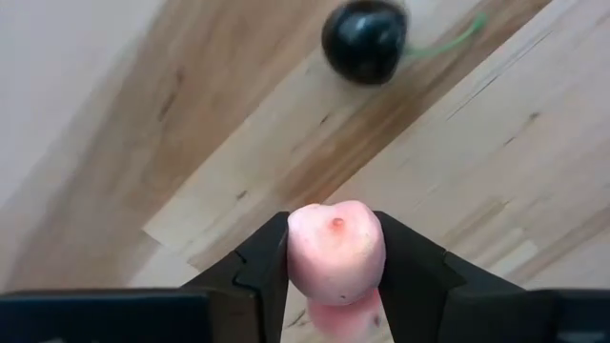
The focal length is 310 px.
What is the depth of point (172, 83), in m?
0.104
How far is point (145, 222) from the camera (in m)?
0.123
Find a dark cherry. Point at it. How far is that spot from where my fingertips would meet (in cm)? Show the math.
Where the fingertips would meet: at (335, 228), depth: about 11.0 cm
Dark cherry: at (364, 41), depth: about 8.6 cm
Forward = object depth - fingertip depth = 8.6 - 11.0 = -2.4 cm
Right of the fingertips: about 0.6 cm
Down from the fingertips: about -5.6 cm
Distance = sqrt(forward^2 + right^2 + down^2) = sqrt((-2.4)^2 + 0.6^2 + (-5.6)^2) = 6.1 cm
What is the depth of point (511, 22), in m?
0.102
